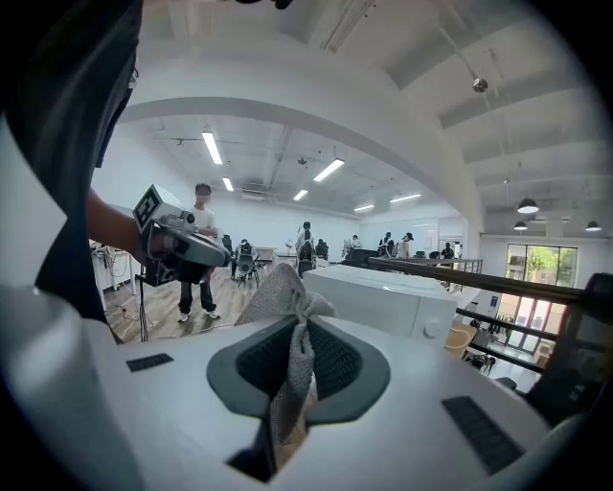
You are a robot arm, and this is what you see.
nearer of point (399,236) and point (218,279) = point (218,279)
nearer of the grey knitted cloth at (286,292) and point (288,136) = grey knitted cloth at (286,292)
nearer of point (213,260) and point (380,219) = point (213,260)
